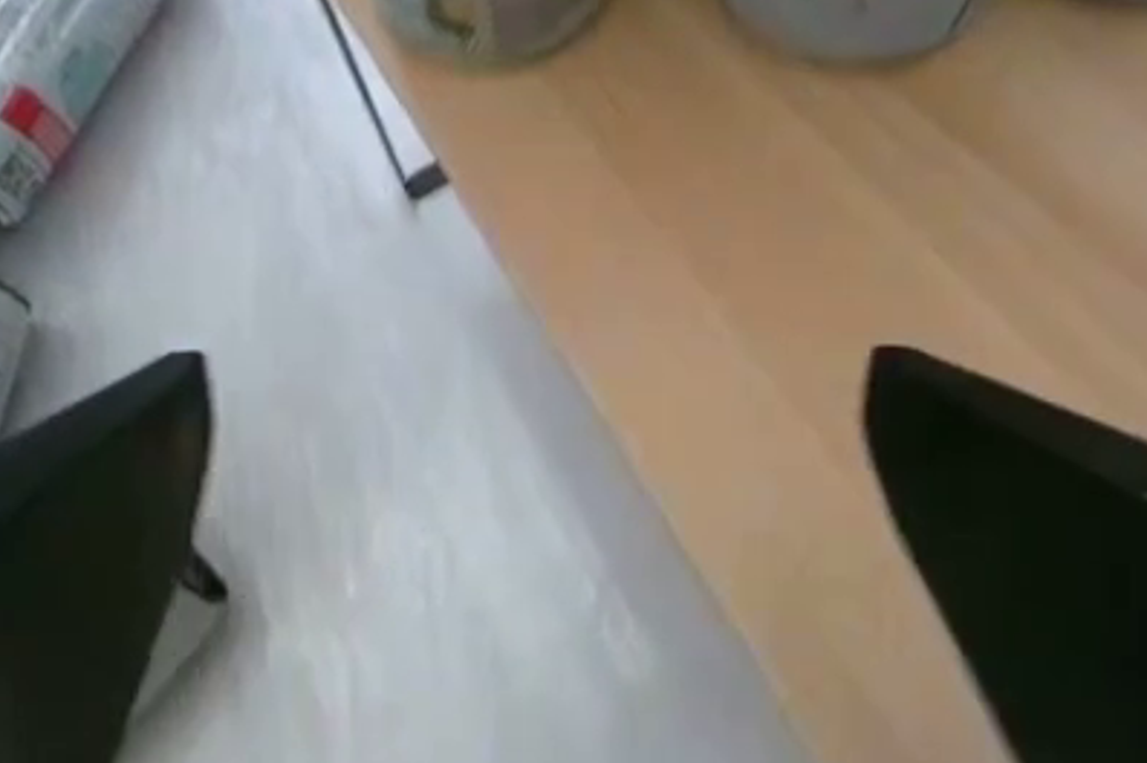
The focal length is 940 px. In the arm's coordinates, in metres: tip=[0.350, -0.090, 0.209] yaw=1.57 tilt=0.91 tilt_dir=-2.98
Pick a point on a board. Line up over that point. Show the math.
Board: pixel (917, 226)
Spot straight below the gripper: (626, 650)
Gap right in the image ≈ 0.066 m
Gap up in the image ≈ 0.054 m
Image right, in the arm's axes = (cos(yaw), sin(yaw)) = (cos(1.57), sin(1.57)) = (0.001, 1.000)
Image up, in the arm's axes = (-sin(yaw), cos(yaw)) = (-1.000, 0.001)
Move = gap right × image right + gap up × image up = 0.066 × (0.001, 1.000) + 0.054 × (-1.000, 0.001) = (-0.054, 0.066) m
Target = tip + move = (0.350, -0.090) + (-0.054, 0.066) = (0.296, -0.024) m
Length of the move = √((-0.054)² + 0.066²) = 0.085 m
Lined up already (within 0.02 m)? 0.085 ≥ 0.02, so no
